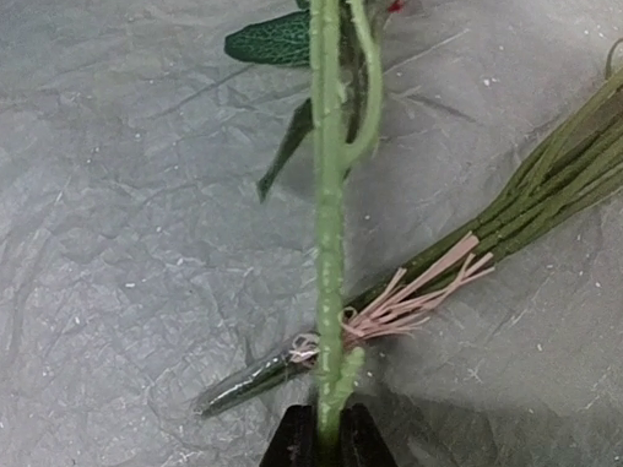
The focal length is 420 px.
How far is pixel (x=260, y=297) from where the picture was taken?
10.6 cm
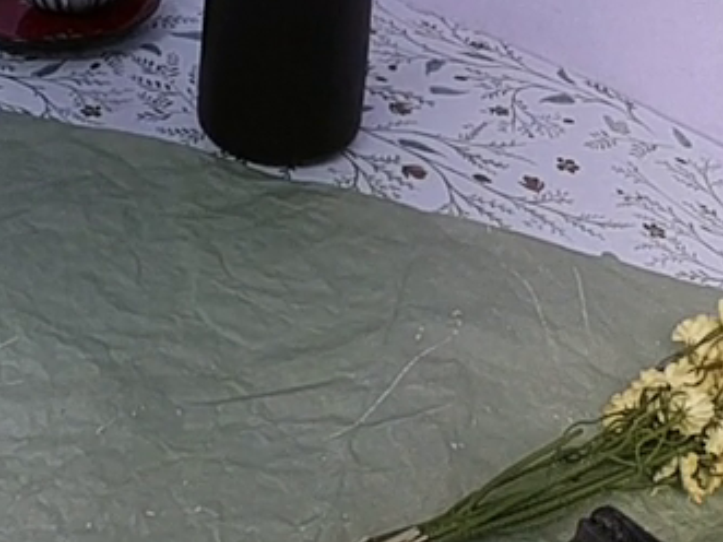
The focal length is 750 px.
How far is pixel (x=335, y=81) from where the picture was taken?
39.3 cm
